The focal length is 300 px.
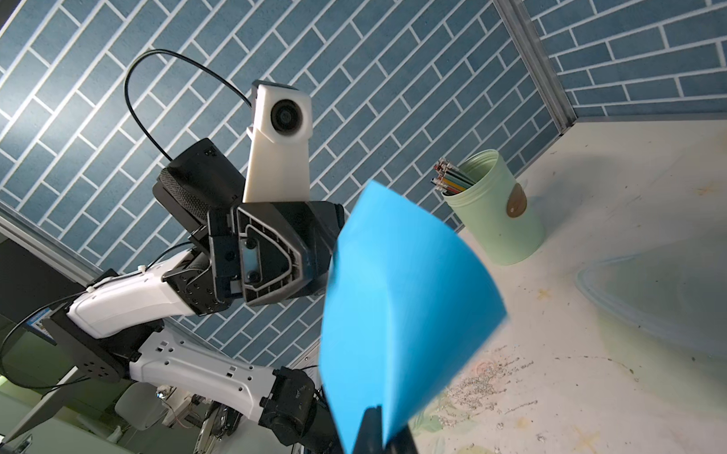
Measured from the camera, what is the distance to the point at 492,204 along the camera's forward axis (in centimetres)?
45.4

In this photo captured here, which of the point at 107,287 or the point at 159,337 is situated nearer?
the point at 107,287

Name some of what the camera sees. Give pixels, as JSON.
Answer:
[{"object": "doubled paper", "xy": [403, 294]}]

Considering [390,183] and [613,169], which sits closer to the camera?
[613,169]

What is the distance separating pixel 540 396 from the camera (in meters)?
0.327

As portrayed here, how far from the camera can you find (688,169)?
390 millimetres

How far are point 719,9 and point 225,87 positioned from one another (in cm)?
74.7

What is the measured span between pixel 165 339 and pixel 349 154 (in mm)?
466

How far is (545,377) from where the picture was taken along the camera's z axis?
338 mm

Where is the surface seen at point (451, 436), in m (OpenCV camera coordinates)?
(0.114, 0.253, 0.367)

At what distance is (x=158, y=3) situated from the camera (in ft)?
1.842

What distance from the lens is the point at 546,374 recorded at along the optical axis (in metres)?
0.340

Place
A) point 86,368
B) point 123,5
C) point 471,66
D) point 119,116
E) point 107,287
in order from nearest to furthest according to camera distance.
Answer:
point 107,287 → point 86,368 → point 123,5 → point 119,116 → point 471,66

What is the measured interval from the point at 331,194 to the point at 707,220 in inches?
23.81

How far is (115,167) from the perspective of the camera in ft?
2.044

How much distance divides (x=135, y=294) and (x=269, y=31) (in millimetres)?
490

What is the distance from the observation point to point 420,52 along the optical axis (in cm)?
64.6

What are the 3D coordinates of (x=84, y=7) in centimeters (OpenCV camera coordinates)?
(-46.7, -34.2, 54.9)
